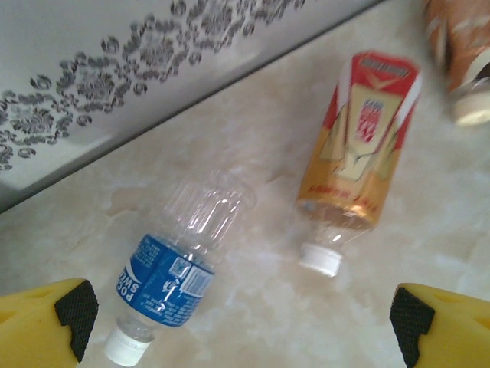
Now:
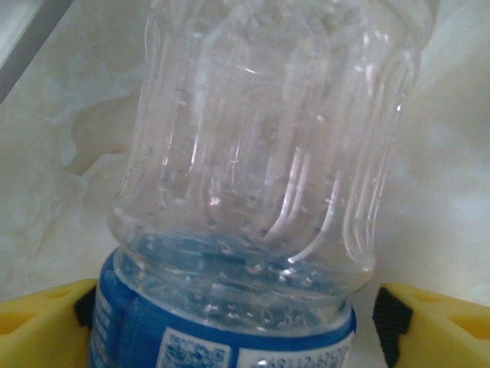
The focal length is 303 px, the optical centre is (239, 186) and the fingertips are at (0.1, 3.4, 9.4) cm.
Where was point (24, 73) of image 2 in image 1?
[94, 163]
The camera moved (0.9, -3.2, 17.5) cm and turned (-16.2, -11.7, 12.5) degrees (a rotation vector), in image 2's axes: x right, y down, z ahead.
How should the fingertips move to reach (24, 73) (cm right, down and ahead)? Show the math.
Same point in image 1: (94, 163)
Lens distortion: small
Corrected for the turn = (94, 163) rotated by (16.2, 11.7, -12.5) degrees = (149, 104)
Shift in x = 149 - 24 = 125 px
Pixels from centre = 149 - 239 = -90 px
Depth = (focal length * move right - pixels from centre * move ahead) / shift = (303 * 0.9 - (-90) * 17.5) / 125 = (272.7 - (-1575)) / 125 = 1847.7 / 125 = 14.8 cm
Right of the camera ≈ -10.7 cm
Down from the camera ≈ -5.6 cm
Offset = (right, down, depth) - fingertips = (-10.7, -5.6, 14.8) - (0.1, 3.4, 9.4) = (-10.8, -9.0, 5.4) cm
Between the fingers? no
